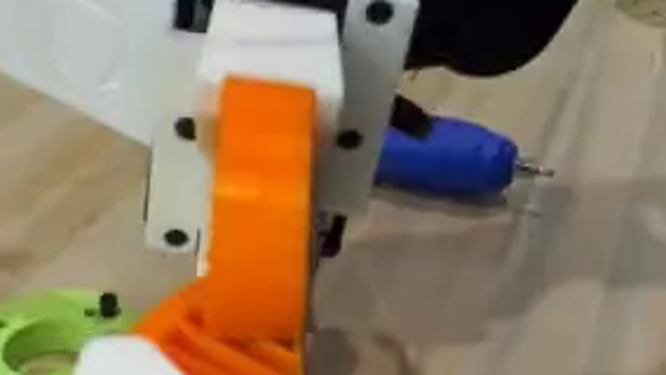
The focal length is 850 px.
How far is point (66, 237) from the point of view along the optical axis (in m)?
0.483

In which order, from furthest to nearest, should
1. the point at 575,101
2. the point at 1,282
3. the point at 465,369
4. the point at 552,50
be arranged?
1. the point at 552,50
2. the point at 575,101
3. the point at 1,282
4. the point at 465,369

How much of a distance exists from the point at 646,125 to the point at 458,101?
0.442ft

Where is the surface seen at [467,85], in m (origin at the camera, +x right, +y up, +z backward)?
(0.105, 0.079, -0.676)

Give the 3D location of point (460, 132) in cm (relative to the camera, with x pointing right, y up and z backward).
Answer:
(7.6, 3.3, -51.4)

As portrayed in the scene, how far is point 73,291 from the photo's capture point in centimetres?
41.0

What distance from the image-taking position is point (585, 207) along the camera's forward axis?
1.741 ft

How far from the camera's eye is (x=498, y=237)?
0.500m

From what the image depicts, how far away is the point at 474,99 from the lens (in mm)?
655

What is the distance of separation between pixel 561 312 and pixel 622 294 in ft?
0.132

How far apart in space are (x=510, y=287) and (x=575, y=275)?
0.130 feet

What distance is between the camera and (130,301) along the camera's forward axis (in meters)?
0.436

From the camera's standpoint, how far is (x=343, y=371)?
40.0 cm

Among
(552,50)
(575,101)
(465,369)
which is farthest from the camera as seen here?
(552,50)

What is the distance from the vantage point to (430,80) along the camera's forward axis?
2.243ft

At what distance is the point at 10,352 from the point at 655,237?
1.183 feet

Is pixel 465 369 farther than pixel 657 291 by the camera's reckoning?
No

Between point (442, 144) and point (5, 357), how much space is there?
0.889ft

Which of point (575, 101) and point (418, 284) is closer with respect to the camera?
point (418, 284)

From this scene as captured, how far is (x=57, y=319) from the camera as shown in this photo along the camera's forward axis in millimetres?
392

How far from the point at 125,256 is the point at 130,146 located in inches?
5.11

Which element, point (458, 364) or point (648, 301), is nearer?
point (458, 364)

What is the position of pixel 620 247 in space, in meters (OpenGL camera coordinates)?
(0.165, -0.035, -0.495)
